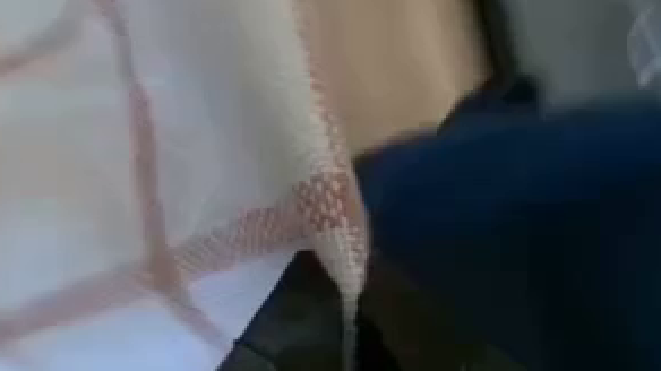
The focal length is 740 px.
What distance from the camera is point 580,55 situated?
1979 millimetres

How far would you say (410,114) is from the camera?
1.351 feet

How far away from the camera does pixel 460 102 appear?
44.1 centimetres

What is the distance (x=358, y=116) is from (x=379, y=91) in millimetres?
23

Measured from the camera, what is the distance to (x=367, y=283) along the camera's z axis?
0.304 feet

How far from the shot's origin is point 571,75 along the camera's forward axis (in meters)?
1.936

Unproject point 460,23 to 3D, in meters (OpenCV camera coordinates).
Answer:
(0.079, -0.100, 0.457)

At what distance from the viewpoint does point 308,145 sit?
0.366 ft

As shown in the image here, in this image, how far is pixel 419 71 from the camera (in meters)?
0.423

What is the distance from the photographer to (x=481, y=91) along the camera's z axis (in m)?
0.459

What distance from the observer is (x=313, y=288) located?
91 mm

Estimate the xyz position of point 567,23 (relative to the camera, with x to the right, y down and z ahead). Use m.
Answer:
(0.617, -0.426, 1.970)

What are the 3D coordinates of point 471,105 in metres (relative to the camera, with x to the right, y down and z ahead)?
(0.083, -0.048, 0.445)
